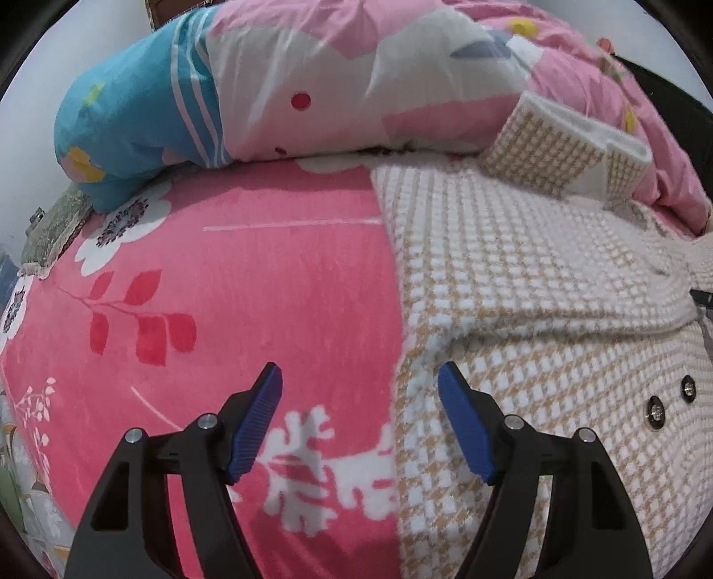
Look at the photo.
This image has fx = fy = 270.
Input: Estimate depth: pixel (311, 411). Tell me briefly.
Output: About 12.6 centimetres from the camera.
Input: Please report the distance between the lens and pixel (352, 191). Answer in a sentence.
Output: It's 24.4 centimetres away.
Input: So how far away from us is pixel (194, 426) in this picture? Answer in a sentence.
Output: The depth is 6.9 centimetres.
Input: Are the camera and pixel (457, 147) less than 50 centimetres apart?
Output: yes
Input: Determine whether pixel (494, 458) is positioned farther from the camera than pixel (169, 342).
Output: no
